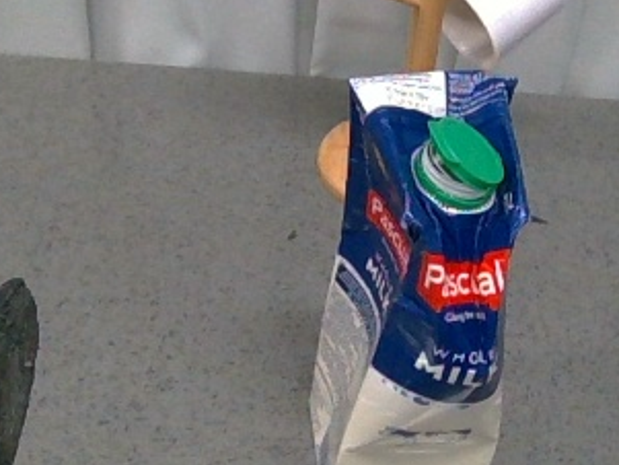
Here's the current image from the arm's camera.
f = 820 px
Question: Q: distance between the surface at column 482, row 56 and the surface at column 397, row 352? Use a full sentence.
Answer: The surface at column 482, row 56 and the surface at column 397, row 352 are 30.7 cm apart.

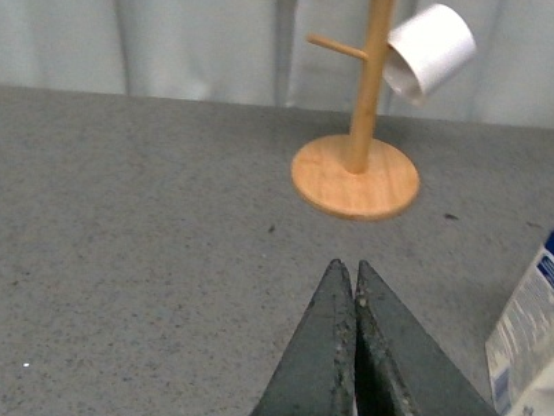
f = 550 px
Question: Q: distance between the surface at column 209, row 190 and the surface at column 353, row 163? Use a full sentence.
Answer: The surface at column 209, row 190 and the surface at column 353, row 163 are 14.6 cm apart.

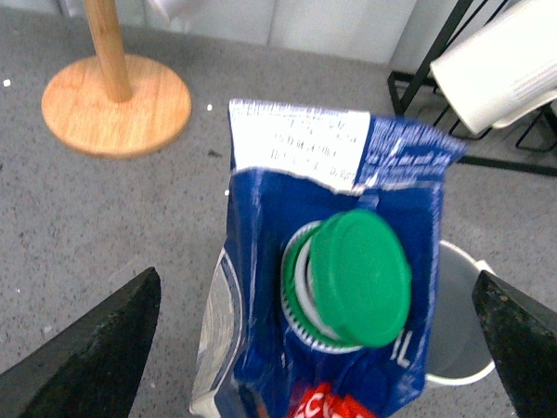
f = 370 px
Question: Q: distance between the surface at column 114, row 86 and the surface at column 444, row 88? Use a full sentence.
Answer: The surface at column 114, row 86 and the surface at column 444, row 88 are 29.6 cm apart.

